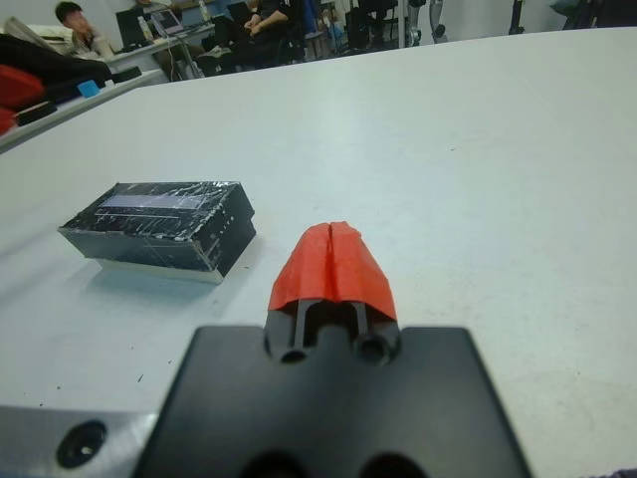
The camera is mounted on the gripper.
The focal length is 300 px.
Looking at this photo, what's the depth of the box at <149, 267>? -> The depth is 18.6 cm.
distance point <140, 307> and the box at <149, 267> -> About 2.6 cm, straight-line.
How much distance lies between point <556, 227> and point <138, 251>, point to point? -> Best guess: 23.0 cm.
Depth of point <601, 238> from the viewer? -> 14.0 cm or so.
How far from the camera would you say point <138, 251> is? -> Maybe 17.6 cm.
